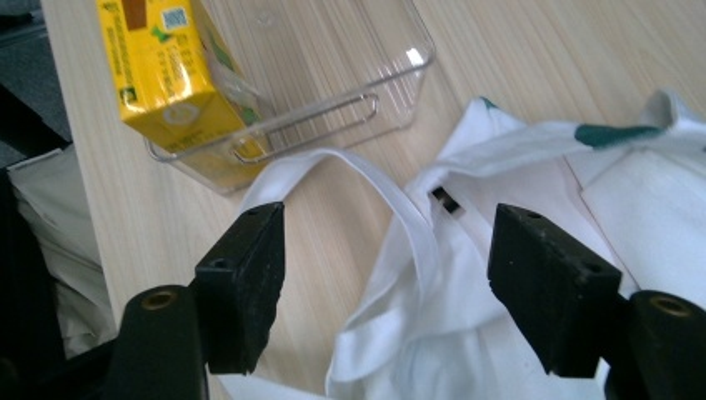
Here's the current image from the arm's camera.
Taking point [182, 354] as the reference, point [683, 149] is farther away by 127 mm.
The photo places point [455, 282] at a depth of 205 mm.
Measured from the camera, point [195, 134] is 170 mm away.
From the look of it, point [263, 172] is 228 mm from the camera.
